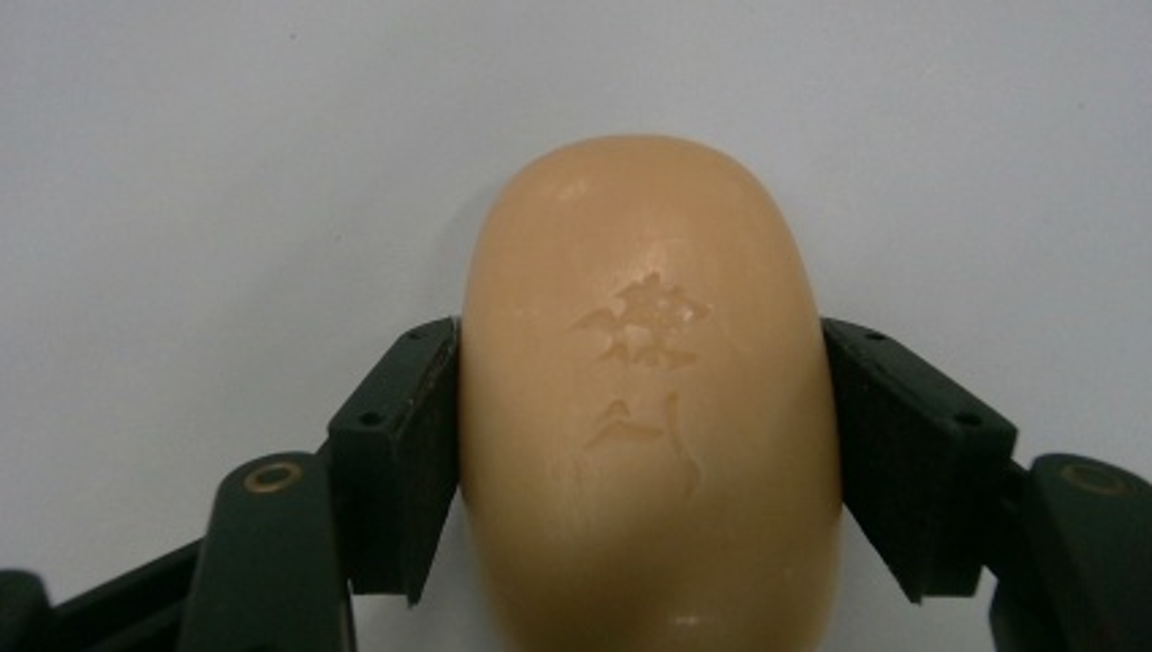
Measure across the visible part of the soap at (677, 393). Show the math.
Actual span ~ 5.0 cm
Edge pixels: (460, 393), (830, 393)
Apparent span = 830 - 460 = 370 px
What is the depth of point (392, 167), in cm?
12.5
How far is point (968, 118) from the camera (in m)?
0.124
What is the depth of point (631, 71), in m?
0.129
